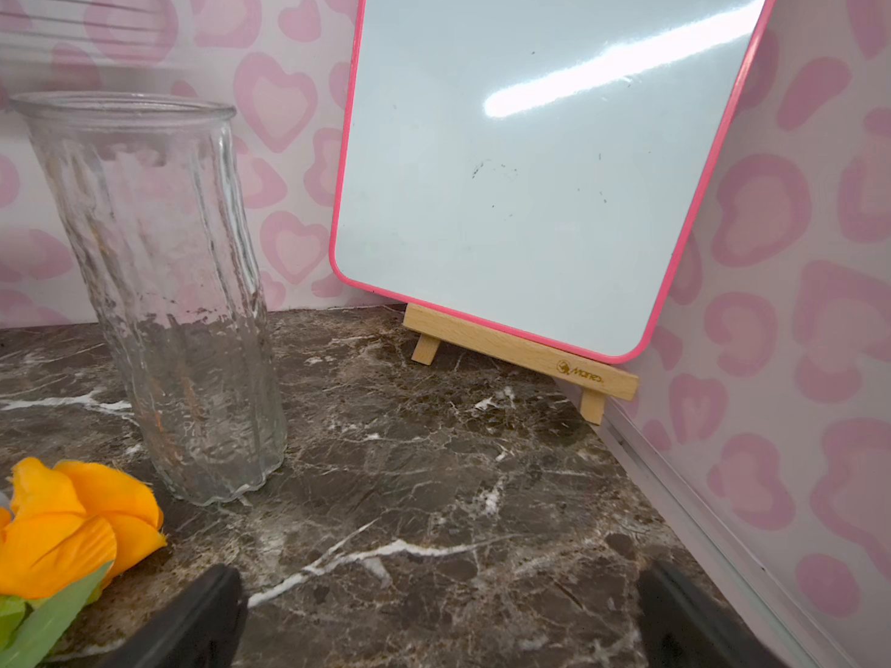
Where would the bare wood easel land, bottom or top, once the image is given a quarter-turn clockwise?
bottom
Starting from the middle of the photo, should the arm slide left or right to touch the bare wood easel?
right
